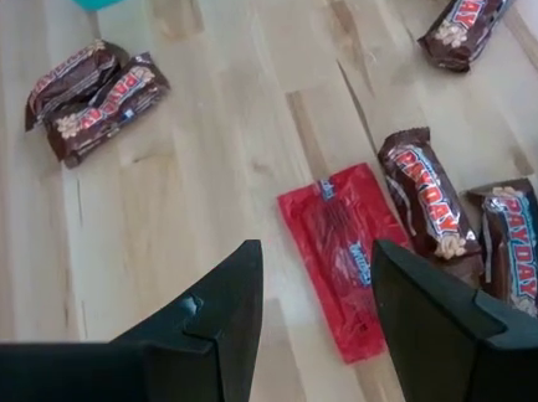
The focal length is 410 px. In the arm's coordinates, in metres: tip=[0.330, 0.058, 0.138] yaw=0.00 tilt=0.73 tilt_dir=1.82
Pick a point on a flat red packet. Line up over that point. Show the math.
Flat red packet: pixel (337, 257)
Where the gripper would land: (358, 301)
Gap right in the image ≈ -0.011 m
Gap up in the image ≈ 0.025 m
Image right, in the arm's axes = (cos(yaw), sin(yaw)) = (cos(0.00), sin(0.00)) = (1.000, 0.000)
Image up, in the arm's axes = (-sin(yaw), cos(yaw)) = (0.000, 1.000)
Move = gap right × image right + gap up × image up = -0.011 × (1.000, 0.000) + 0.025 × (0.000, 1.000) = (-0.011, 0.025) m
New position = tip + move = (0.330, 0.058) + (-0.011, 0.025) = (0.319, 0.083) m
Length of the move = √((-0.011)² + 0.025²) = 0.027 m
Already lined up (within 0.02 m)? 0.027 ≥ 0.02, so no
